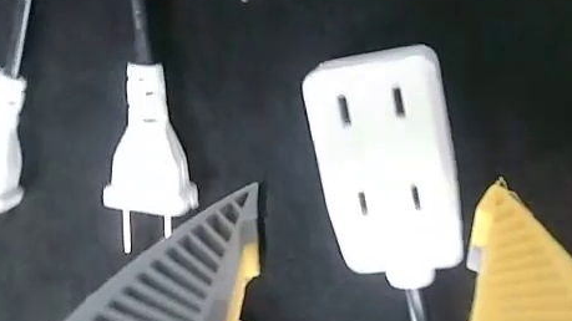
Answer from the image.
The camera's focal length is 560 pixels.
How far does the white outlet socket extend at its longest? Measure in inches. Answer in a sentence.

It comes to about 2.3 inches.

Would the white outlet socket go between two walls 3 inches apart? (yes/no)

Yes.

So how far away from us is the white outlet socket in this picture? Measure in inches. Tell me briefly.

5.2 inches from the camera.

